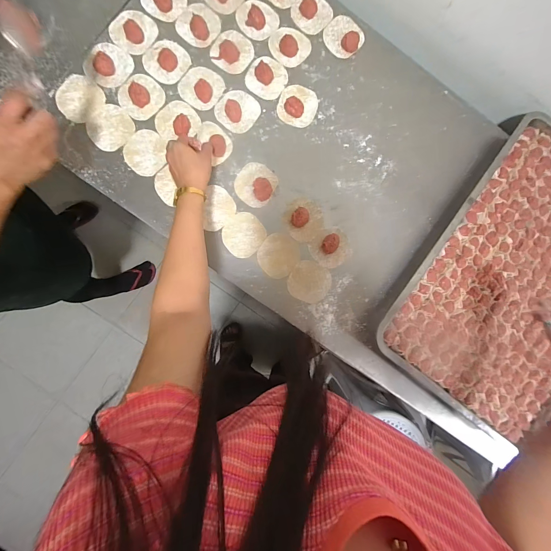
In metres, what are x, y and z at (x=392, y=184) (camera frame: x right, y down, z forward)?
(0.244, -0.190, 0.596)

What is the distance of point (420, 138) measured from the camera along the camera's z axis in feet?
1.987

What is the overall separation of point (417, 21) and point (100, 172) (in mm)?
692

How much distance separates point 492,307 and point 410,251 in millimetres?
191

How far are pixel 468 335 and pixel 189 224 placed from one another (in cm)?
55.6

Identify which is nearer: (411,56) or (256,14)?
(256,14)

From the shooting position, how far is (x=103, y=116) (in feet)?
1.750

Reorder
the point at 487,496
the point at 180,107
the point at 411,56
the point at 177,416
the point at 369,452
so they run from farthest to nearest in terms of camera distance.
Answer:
the point at 411,56, the point at 180,107, the point at 487,496, the point at 369,452, the point at 177,416

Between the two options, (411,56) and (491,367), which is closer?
(491,367)

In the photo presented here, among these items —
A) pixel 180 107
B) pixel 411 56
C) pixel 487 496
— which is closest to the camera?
pixel 487 496

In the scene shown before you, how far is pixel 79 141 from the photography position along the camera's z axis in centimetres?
52.7

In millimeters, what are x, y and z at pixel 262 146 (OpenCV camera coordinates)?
(-26, -257, 570)

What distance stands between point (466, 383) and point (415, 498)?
1.385 ft

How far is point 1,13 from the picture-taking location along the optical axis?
0.336 metres

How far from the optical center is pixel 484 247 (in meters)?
0.577

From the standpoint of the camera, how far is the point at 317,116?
0.583m

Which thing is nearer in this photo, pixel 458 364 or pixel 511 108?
pixel 458 364

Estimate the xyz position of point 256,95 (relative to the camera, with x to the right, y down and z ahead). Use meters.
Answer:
(-0.038, -0.361, 0.573)

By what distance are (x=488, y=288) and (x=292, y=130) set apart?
19.83 inches

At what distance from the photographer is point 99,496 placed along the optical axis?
0.490 ft

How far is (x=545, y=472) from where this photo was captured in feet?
1.124

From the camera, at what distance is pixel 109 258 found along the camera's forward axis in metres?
1.291

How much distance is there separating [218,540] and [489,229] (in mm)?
675
